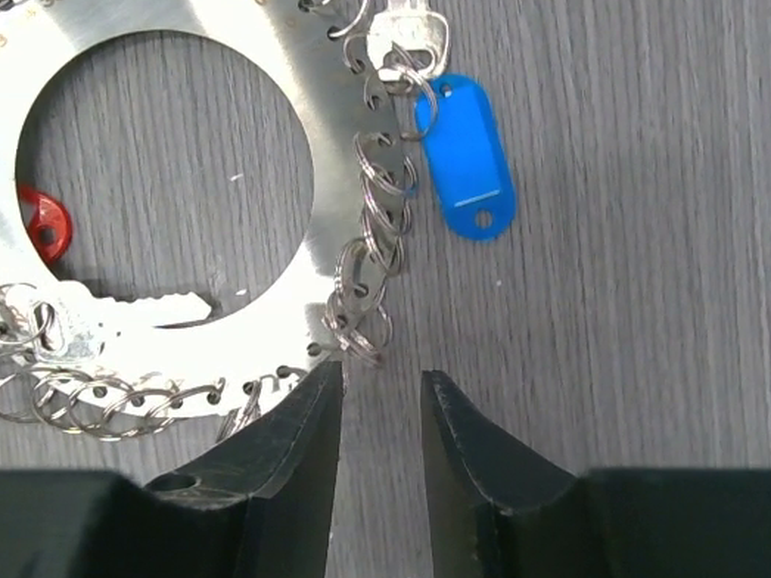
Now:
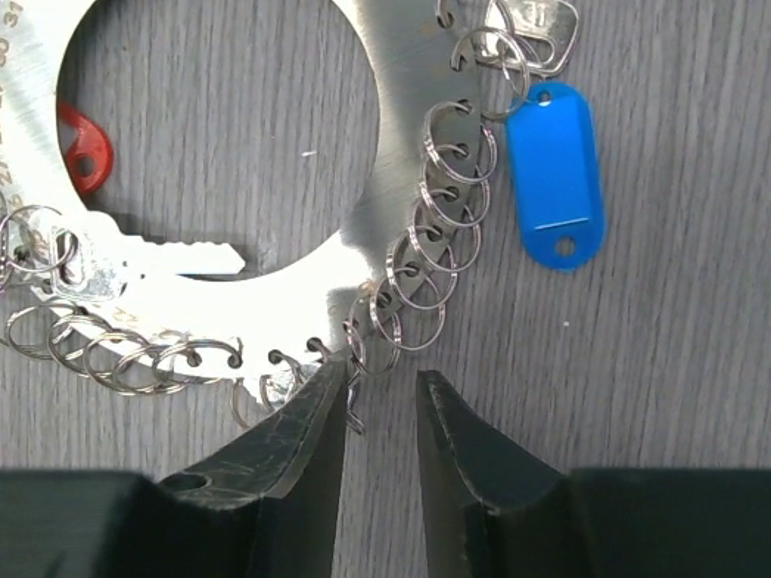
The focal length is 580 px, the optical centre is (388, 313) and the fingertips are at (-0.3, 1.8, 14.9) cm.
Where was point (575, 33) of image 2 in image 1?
[449, 31]
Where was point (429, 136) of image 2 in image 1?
[363, 157]
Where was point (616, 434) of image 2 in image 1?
[567, 373]
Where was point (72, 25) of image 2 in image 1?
[20, 114]
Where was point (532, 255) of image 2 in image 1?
[456, 230]
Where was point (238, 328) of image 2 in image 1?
[215, 366]
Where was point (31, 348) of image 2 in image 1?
[17, 415]
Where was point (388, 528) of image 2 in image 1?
[379, 506]
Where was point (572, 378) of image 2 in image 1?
[515, 330]
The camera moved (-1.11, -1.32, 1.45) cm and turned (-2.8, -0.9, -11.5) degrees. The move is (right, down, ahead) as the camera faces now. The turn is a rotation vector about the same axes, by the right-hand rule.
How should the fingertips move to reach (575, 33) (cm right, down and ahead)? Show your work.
In image 1: (449, 31)
Lens distortion: small
Corrected for the turn = (449, 31) rotated by (2.8, 0.9, 11.5) degrees = (519, 14)
Disparity in x = 519 − 575 = -56 px
Pixels from centre = 519 − 388 = 131 px
Depth = (focal length × move right − pixels from centre × move ahead) ÷ disparity = (580 × (-1.11) − 131 × 1.45) ÷ (-56) = (-643.8 − 189.95) ÷ (-56) = -833.75 ÷ (-56) = 14.9 cm
Right of the camera = (x − centre x) × depth ÷ focal length = (575 − 388) × 14.9 ÷ 580 = 4.8 cm
Down from the camera = (y − centre y) × depth ÷ focal length = (33 − 313) × 14.9 ÷ 580 = -7.2 cm
Offset = (right, down, depth) − fingertips = (4.8, -7.2, 14.9) − (-0.3, 1.8, 14.9) = (5.1, -9.0, 0.0) cm
Between the fingers? no
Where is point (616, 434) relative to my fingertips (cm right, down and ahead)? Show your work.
In image 1: (567, 373)
Lens distortion: small
Corrected for the turn = (567, 373) rotated by (2.8, 0.9, 11.5) degrees = (563, 380)
Disparity in y = 380 − 434 = -54 px
Pixels from centre = 380 − 313 = 67 px
Depth = (focal length × move down − pixels from centre × move ahead) ÷ disparity = (580 × (-1.32) − 67 × 1.45) ÷ (-54) = (-765.6 − 97.15) ÷ (-54) = -862.75 ÷ (-54) = 16.0 cm
Right of the camera = (x − centre x) × depth ÷ focal length = (616 − 388) × 16.0 ÷ 580 = 6.3 cm
Down from the camera = (y − centre y) × depth ÷ focal length = (434 − 313) × 16.0 ÷ 580 = 3.3 cm
Offset = (right, down, depth) − fingertips = (6.3, 3.3, 16.0) − (-0.3, 1.8, 14.9) = (6.6, 1.5, 1.1) cm
Between the fingers? no
